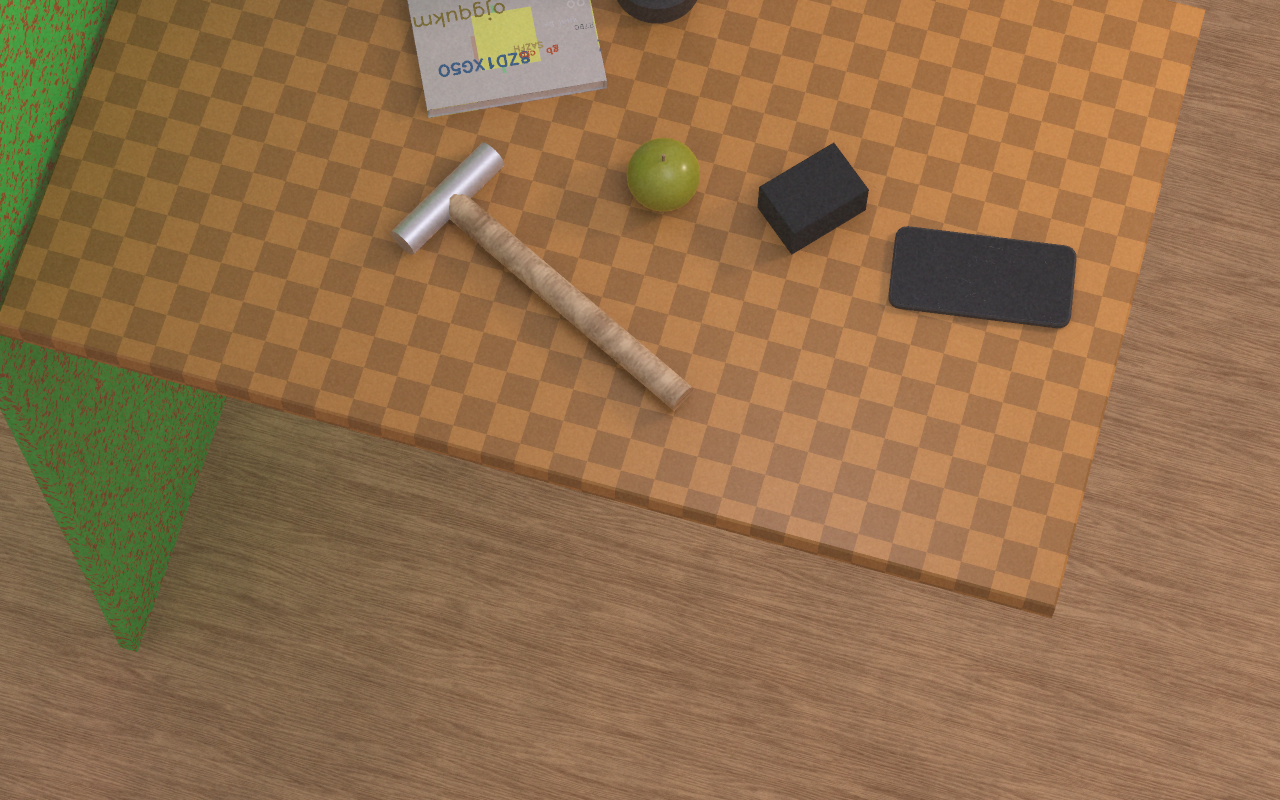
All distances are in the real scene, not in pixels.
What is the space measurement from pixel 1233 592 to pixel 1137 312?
34.3 centimetres

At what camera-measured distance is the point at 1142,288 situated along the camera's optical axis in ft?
12.457

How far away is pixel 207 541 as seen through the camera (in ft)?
12.101

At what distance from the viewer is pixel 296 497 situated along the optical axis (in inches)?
145.93

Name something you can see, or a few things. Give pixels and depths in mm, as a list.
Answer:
- box (812,198): 2765 mm

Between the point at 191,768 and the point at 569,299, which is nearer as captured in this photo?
the point at 569,299

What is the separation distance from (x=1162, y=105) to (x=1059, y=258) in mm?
173

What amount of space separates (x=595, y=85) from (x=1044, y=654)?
3.540ft

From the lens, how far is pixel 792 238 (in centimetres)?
276.4

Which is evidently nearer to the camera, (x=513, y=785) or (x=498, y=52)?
(x=498, y=52)

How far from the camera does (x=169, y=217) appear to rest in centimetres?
280.6

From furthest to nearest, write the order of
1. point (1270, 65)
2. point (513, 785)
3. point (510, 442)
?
point (1270, 65)
point (513, 785)
point (510, 442)

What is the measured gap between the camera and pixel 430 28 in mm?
2851

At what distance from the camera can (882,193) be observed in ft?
9.234

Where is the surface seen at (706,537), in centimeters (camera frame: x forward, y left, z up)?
(369.1, -7.3, -15.2)

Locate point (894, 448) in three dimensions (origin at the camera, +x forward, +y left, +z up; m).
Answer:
(2.734, -0.208, -0.040)

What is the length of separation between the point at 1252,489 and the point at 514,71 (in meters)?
1.235

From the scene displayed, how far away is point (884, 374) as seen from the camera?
2.757 metres
